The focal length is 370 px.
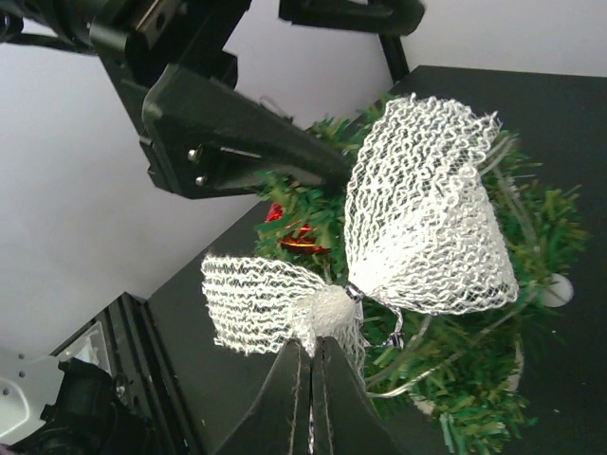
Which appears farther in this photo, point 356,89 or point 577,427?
point 356,89

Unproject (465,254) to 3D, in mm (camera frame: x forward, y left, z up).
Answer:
(90, -40, -6)

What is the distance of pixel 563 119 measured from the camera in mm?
492

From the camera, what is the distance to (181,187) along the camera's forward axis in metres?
0.153

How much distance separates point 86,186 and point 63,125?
0.098 meters

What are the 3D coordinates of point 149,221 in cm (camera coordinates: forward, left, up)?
(66.7, 27.1, 1.3)

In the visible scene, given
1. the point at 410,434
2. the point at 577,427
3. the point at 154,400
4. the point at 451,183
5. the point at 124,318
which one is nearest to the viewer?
the point at 451,183

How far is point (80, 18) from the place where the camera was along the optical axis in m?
0.147

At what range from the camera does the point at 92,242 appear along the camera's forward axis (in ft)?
2.068

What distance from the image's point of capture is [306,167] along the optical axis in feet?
0.435

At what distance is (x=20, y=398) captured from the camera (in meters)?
0.320

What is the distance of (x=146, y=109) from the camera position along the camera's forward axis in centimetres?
10.8

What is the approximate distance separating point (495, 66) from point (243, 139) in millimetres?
677

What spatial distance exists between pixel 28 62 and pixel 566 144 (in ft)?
2.333

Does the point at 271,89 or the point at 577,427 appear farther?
the point at 271,89

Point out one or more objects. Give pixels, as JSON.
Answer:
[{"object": "white mesh bow", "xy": [427, 218]}]

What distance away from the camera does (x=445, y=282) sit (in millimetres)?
91

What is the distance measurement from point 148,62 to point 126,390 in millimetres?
510
